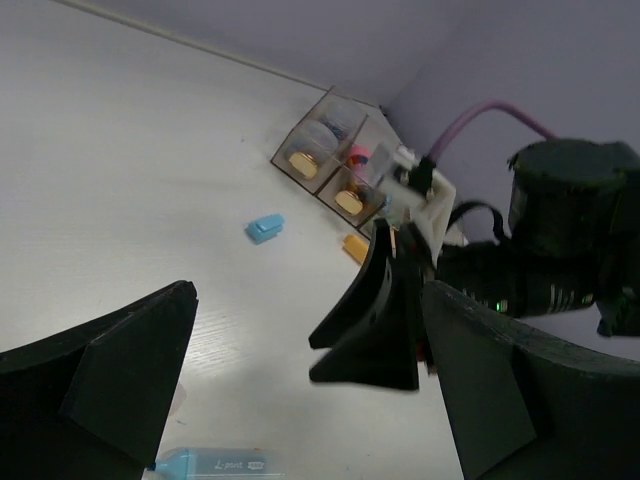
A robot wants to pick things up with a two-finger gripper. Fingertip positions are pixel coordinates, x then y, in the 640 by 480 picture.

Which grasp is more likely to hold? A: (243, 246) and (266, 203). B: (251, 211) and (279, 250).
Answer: B

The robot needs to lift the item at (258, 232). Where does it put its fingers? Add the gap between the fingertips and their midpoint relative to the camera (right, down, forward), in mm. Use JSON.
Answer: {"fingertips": [[255, 215], [276, 245]], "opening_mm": 43, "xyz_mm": [-66, -18, 451]}

